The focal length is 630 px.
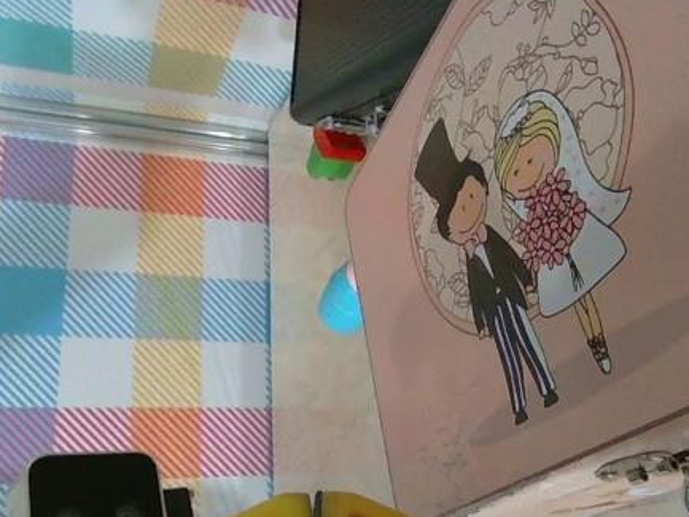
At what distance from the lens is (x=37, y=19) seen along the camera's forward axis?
2.187 ft

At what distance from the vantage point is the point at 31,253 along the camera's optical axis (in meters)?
0.766

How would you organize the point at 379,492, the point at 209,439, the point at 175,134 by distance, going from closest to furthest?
the point at 379,492 → the point at 209,439 → the point at 175,134

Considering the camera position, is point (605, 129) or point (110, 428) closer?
point (605, 129)

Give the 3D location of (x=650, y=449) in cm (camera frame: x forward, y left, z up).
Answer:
(15.6, -7.6, -4.7)

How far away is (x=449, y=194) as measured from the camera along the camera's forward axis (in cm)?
24.0

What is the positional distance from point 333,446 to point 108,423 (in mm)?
336

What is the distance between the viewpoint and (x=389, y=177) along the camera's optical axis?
29.1 centimetres

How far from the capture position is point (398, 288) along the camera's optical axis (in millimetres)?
274

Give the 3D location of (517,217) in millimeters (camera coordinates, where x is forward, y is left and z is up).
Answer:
(201, -54, 13)

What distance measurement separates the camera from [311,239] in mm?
658

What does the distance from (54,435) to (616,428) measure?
0.710 m

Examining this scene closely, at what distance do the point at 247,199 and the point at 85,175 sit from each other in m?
0.224

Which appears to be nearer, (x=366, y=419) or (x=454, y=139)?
(x=454, y=139)

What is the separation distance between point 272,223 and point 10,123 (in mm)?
366

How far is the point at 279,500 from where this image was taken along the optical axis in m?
0.084

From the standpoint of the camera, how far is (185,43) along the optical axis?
720mm

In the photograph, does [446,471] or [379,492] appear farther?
[379,492]

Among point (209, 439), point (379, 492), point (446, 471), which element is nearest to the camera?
point (446, 471)

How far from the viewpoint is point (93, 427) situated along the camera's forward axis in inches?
28.83

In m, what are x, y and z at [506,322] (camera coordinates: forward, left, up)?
(0.202, -0.052, -0.021)

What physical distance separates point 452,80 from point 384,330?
110 millimetres

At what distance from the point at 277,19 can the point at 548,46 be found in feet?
1.798
